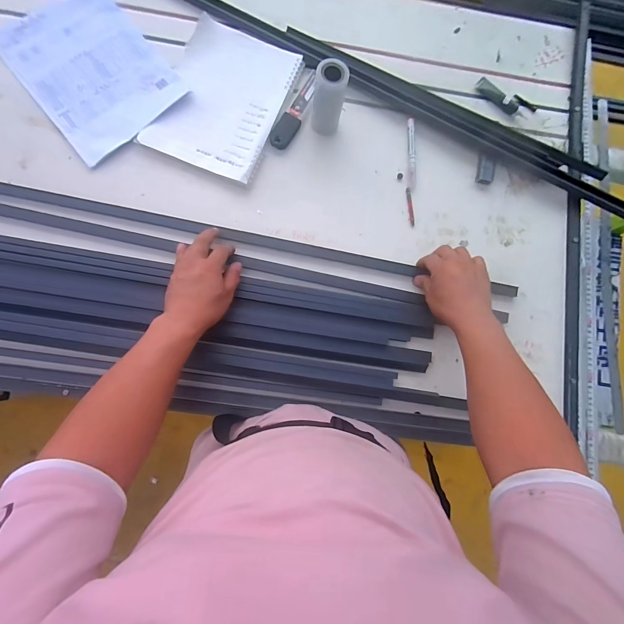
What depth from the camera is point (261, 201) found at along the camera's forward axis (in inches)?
21.65

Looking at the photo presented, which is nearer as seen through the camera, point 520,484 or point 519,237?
point 520,484

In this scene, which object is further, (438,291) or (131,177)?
(131,177)

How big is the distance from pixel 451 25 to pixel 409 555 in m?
0.83

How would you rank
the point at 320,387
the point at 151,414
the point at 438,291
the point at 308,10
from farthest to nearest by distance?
the point at 308,10 → the point at 320,387 → the point at 438,291 → the point at 151,414

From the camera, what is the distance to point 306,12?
0.60 metres

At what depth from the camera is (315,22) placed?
0.60 meters

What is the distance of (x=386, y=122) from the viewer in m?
0.58

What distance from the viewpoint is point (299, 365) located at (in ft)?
1.76

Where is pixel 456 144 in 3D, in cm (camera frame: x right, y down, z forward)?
(25.7, -29.6, 58.5)

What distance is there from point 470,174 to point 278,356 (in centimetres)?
46.3

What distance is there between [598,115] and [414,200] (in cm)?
45.5

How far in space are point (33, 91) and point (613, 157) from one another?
1.07 m

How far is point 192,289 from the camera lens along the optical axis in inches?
16.76

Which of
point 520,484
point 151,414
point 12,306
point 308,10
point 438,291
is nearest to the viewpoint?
point 520,484

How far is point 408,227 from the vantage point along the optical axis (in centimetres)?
56.9

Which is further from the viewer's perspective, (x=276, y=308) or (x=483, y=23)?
(x=483, y=23)

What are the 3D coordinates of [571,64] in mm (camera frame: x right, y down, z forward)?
(484, -462, 616)

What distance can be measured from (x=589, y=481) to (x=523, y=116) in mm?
608

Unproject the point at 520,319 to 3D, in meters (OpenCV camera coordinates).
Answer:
(0.357, 0.013, 0.564)

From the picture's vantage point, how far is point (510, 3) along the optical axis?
171.8 centimetres

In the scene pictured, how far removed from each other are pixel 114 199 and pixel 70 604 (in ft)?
1.73

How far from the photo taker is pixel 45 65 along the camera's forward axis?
55.2 centimetres
